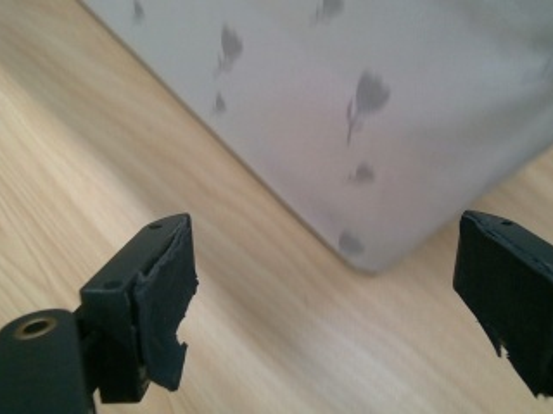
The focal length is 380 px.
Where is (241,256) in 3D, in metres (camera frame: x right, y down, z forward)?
(-0.022, 0.032, 0.245)

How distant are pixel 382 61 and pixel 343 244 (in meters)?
0.118

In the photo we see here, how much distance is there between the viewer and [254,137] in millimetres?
253

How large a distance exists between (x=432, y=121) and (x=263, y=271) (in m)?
0.137

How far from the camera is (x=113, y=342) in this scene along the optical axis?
69 mm

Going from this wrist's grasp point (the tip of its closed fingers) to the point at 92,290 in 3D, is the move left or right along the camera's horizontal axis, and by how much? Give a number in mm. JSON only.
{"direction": "left", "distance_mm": 46}

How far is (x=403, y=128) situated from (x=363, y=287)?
0.123 metres

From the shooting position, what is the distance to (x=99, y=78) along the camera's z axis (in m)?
0.294

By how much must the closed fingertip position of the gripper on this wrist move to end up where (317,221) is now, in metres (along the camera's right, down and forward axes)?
(0.013, 0.003, 0.138)

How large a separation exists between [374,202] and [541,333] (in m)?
0.143

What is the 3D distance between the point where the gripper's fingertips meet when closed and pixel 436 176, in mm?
93

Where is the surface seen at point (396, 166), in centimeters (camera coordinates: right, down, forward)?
(6.0, -2.0, 18.6)

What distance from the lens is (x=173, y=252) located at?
0.084 meters

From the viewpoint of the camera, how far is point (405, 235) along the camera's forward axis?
209 mm

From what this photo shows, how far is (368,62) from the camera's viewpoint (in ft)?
0.554

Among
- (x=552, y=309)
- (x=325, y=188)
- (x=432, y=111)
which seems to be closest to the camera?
(x=552, y=309)

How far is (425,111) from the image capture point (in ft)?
0.532

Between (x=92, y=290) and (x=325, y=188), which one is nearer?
(x=92, y=290)

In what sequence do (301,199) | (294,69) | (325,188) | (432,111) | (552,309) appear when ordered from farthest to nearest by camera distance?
(301,199), (325,188), (294,69), (432,111), (552,309)

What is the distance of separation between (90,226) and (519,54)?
9.19 inches

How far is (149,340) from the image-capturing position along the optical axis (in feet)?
0.234

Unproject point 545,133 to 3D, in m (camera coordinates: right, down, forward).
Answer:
(0.110, -0.030, 0.147)

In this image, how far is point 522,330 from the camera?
72mm

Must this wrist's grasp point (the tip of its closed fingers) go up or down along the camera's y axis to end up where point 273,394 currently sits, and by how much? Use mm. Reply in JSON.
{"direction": "down", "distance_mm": 97}

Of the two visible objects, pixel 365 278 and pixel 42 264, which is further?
pixel 365 278

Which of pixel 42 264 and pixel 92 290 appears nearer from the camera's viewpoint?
pixel 92 290

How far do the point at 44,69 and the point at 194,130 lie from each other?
0.387 ft
